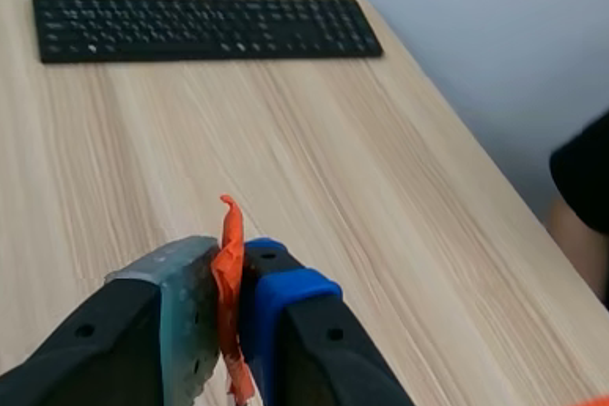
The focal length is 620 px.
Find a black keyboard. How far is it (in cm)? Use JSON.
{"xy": [82, 25], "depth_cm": 67.4}
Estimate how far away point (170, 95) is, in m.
0.656
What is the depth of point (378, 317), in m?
0.536
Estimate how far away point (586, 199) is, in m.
0.655
